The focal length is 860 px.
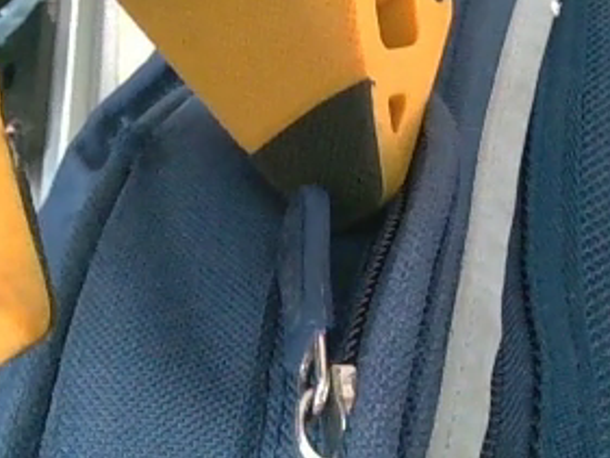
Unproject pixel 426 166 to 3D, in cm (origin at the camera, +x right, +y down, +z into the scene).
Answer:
(1.8, -0.9, 12.3)

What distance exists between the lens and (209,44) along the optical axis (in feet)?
0.46

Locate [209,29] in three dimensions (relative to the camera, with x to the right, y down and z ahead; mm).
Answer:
(-15, -32, 138)

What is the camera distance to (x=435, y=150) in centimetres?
12.5

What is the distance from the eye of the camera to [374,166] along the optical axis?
122 millimetres

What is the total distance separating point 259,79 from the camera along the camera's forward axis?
0.13 m

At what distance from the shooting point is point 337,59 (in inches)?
4.80

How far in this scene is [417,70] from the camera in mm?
126

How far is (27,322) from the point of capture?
78 mm

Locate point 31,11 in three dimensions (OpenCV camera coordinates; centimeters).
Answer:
(-12.8, -10.2, 40.9)

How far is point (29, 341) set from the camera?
0.261 feet

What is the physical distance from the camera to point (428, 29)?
0.13 m
